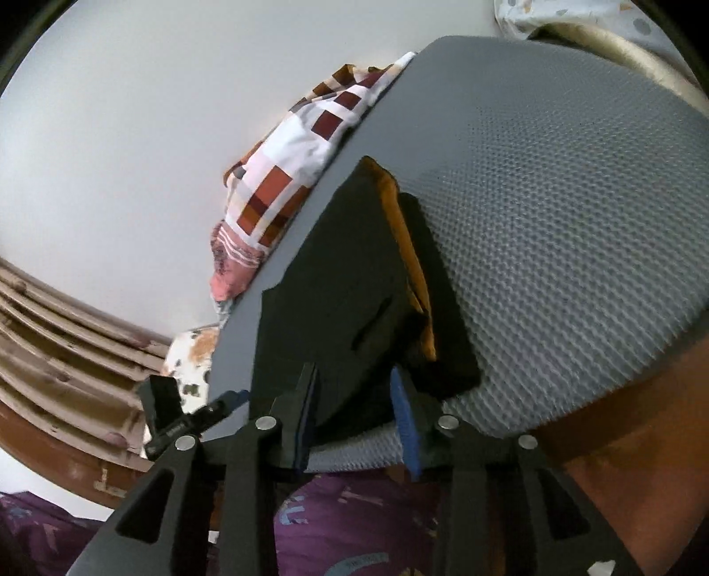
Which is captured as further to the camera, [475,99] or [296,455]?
[475,99]

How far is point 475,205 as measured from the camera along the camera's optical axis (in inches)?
6.89

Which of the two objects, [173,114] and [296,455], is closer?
[296,455]

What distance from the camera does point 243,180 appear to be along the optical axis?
56.1 centimetres

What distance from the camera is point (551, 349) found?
4.18 inches

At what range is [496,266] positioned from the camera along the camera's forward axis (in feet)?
0.485

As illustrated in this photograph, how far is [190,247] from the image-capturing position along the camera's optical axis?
32.45 inches

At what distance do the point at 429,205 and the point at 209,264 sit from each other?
896mm

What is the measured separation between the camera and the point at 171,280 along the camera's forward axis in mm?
918

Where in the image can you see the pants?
[337,275]

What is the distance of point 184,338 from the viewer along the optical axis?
1099 millimetres

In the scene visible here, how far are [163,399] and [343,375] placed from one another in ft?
1.039

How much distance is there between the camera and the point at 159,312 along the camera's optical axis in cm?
104.2

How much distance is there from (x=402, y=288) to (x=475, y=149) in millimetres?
153

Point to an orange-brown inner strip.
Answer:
[412, 257]

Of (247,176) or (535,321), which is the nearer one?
(535,321)

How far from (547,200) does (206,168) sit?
31.46 inches

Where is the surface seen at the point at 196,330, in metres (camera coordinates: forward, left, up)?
(1.122, 0.737, -0.141)

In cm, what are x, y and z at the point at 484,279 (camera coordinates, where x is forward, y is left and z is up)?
(15.3, -8.0, 1.3)
